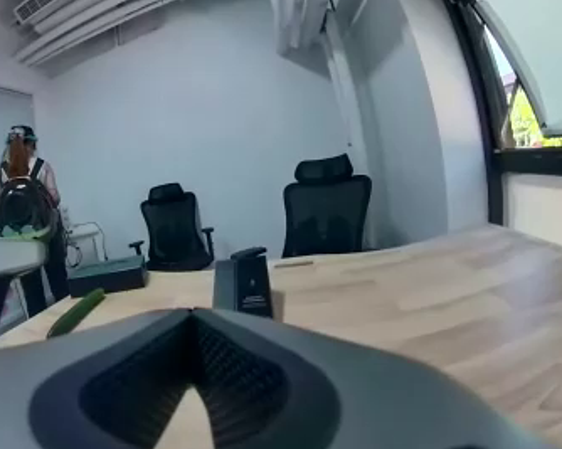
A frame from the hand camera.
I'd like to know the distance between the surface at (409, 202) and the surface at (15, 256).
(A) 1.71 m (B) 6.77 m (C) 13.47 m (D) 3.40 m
A
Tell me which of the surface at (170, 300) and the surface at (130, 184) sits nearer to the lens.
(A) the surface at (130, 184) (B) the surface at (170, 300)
B
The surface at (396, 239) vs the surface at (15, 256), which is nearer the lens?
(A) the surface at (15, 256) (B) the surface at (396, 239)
A
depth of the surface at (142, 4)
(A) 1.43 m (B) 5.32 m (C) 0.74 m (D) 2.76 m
A
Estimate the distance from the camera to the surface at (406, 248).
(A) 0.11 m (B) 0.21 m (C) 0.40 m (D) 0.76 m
D
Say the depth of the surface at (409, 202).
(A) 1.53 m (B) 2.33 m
A
